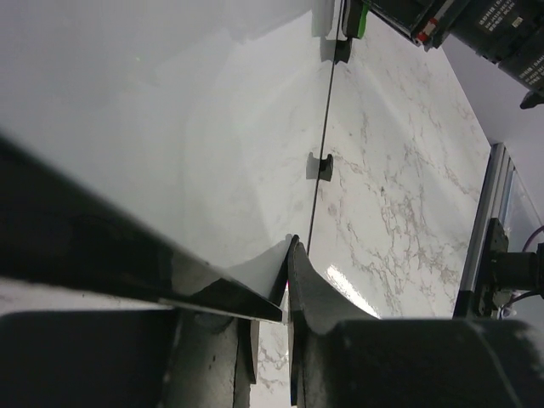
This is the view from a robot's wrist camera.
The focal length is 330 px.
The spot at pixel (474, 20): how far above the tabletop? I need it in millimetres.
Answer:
Roughly 139 millimetres.
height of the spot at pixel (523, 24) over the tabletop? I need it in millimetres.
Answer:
Roughly 168 millimetres.
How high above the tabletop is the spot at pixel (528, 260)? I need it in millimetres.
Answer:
Roughly 64 millimetres.
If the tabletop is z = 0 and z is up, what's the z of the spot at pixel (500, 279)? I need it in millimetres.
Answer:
Roughly 25 millimetres.
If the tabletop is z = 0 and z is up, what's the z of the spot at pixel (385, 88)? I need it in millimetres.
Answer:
Roughly 0 millimetres.
